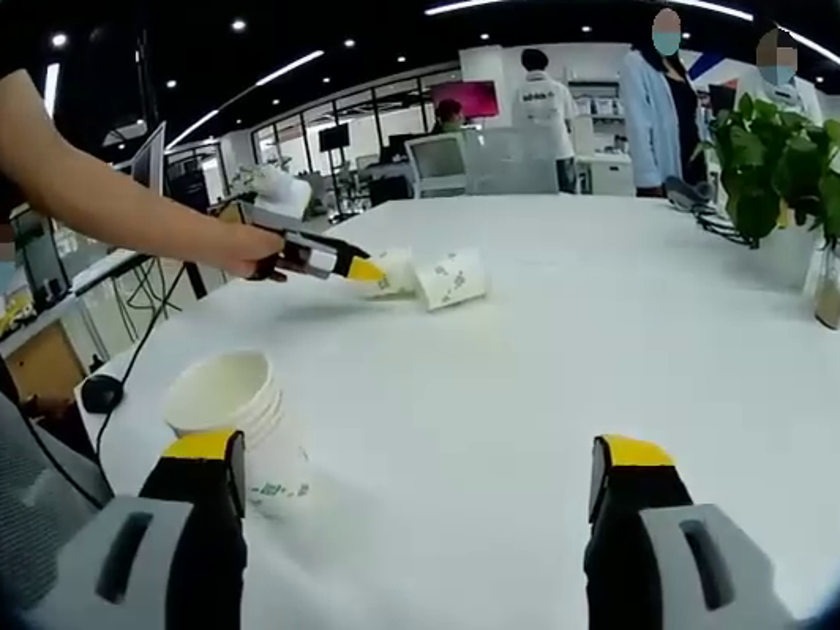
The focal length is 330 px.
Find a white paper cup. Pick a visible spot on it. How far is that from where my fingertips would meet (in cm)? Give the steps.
Where the fingertips would meet: at (444, 416), depth ≈ 12.8 cm
White paper cup: at (450, 281), depth ≈ 40.5 cm
Forward = object depth − fingertip depth = 40.5 − 12.8 = 27.7 cm
Right of the fingertips ≈ 3.1 cm
Down from the fingertips ≈ -5.4 cm
Distance = √(forward² + right² + down²) = √(27.7² + 3.1² + (-5.4)²) = 28.4 cm
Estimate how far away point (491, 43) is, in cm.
415.0
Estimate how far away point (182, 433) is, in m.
0.12
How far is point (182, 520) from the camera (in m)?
0.05
